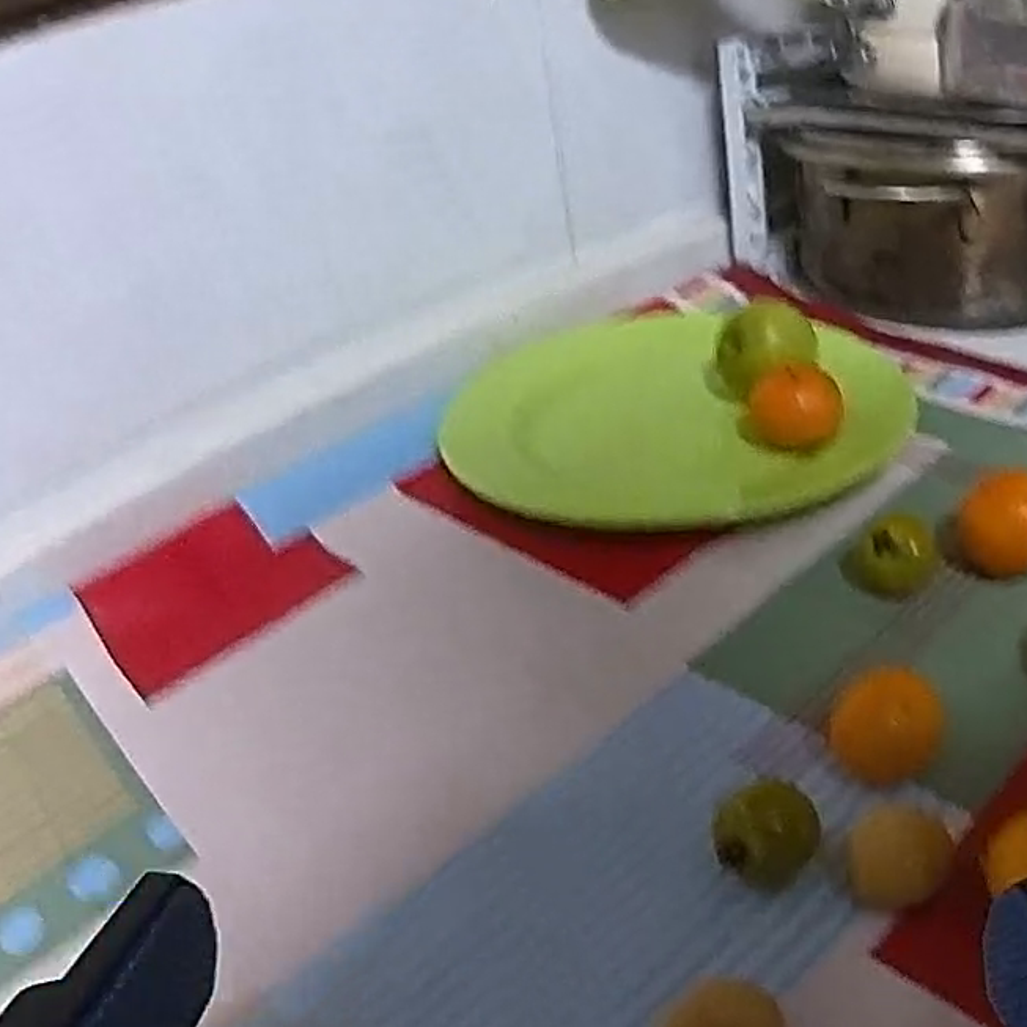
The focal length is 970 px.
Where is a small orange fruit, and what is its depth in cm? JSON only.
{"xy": [798, 404], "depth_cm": 40.3}
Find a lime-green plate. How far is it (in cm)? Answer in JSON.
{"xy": [606, 425], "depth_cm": 46.1}
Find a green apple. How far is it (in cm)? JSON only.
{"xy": [771, 334], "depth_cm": 43.8}
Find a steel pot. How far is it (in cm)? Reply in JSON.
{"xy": [946, 235], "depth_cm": 49.4}
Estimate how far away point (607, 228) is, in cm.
55.7
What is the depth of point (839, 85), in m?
0.538
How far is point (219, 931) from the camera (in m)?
0.252
